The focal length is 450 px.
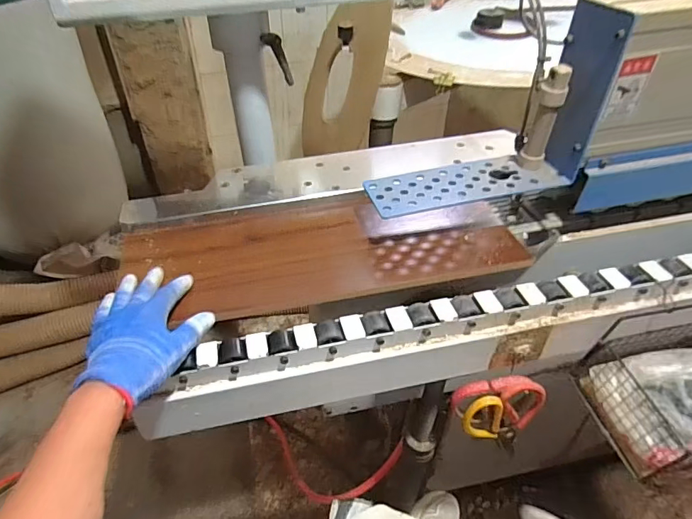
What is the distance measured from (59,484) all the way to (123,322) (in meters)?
0.139

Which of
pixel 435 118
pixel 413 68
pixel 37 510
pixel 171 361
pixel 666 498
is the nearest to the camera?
pixel 37 510

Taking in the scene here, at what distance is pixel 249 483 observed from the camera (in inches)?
47.76

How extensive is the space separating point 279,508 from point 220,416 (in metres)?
0.855

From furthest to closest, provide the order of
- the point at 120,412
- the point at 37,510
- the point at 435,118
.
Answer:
the point at 435,118
the point at 120,412
the point at 37,510

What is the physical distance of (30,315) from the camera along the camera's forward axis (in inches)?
53.68

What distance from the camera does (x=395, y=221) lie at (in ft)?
1.893

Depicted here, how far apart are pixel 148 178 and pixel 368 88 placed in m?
1.575

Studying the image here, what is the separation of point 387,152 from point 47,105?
4.328 feet

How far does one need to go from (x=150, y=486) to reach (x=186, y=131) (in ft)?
4.623

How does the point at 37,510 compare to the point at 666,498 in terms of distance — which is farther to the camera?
the point at 666,498

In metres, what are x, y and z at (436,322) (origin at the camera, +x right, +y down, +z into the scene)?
(0.092, 0.065, 0.476)

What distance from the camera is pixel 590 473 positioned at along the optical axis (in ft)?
4.005

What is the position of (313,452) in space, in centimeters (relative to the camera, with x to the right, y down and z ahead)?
(-9.5, 55.3, 128.0)

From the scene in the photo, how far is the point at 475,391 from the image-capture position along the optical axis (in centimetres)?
55.9

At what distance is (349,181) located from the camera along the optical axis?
62.1cm

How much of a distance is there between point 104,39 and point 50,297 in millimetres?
1032

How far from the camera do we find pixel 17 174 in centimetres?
148.5

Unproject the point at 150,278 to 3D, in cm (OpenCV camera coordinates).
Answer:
(-21.1, 2.0, 46.4)

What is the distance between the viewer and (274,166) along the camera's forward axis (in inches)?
25.41

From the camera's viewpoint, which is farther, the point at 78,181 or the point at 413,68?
the point at 78,181

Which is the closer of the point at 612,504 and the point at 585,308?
the point at 585,308

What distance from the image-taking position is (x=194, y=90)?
184.4cm
